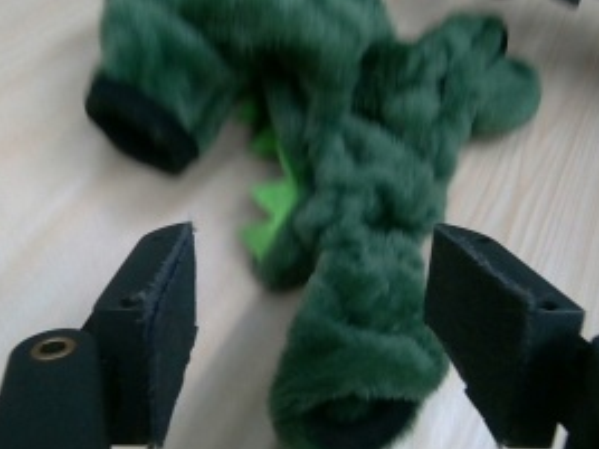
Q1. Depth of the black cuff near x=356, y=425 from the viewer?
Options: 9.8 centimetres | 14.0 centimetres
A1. 14.0 centimetres

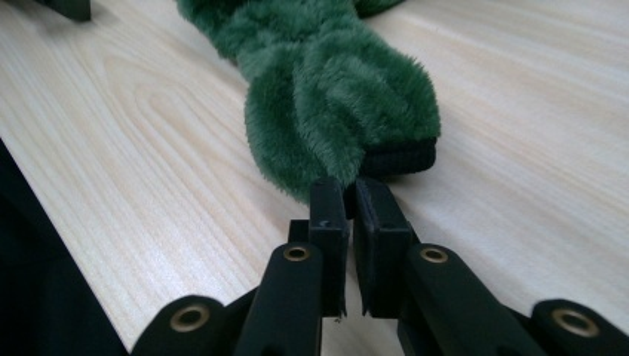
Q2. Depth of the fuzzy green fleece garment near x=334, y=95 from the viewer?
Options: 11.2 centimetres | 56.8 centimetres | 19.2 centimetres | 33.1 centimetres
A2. 11.2 centimetres

